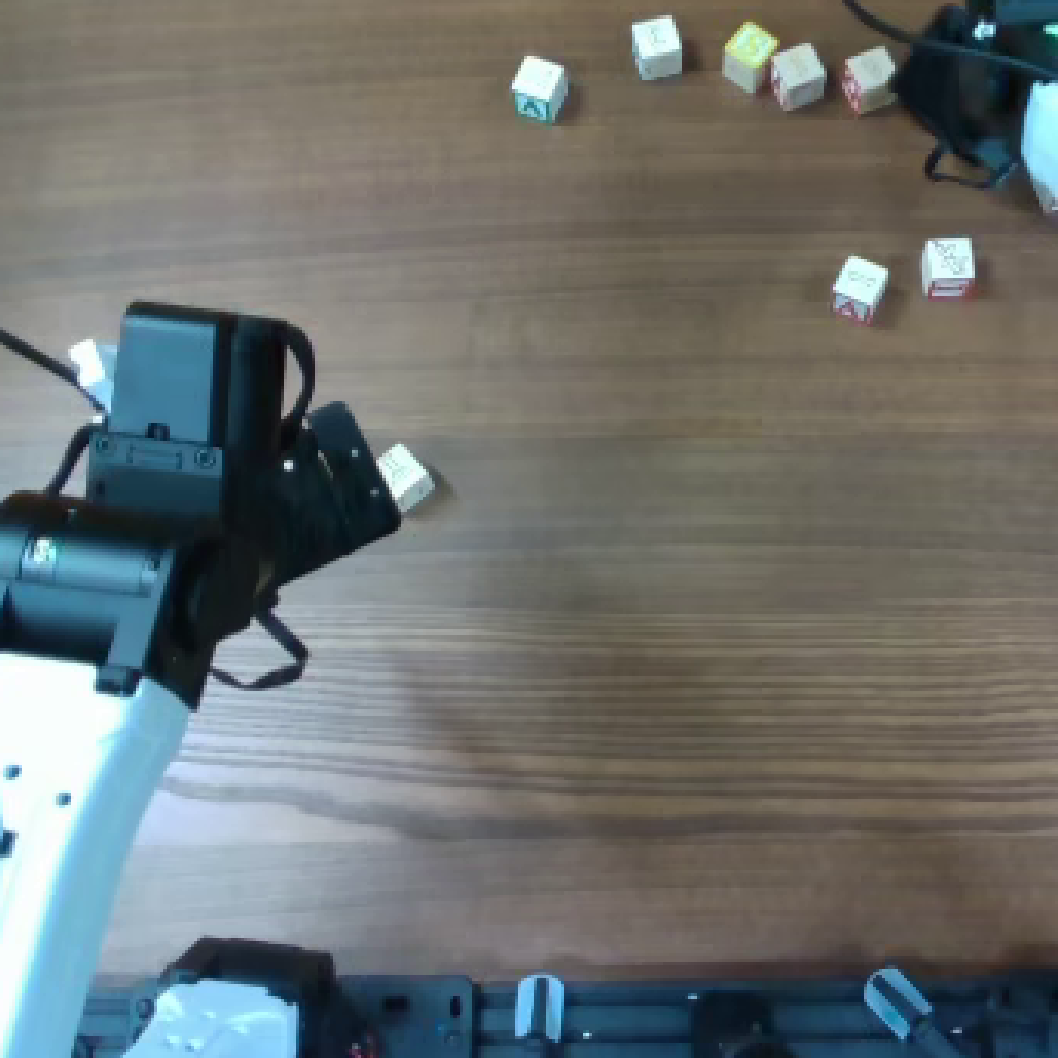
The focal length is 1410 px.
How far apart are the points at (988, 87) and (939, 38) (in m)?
0.175
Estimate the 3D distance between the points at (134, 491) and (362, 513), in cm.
16.0
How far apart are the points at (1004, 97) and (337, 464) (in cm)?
40.0
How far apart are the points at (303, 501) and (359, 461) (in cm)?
3.5
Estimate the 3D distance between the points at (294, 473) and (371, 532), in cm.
4.8
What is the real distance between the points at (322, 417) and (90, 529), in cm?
20.9
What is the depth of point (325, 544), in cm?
64.6
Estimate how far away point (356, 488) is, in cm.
66.6
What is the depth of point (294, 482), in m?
0.642
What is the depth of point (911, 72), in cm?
90.9
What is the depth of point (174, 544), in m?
0.462
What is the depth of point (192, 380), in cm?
51.1
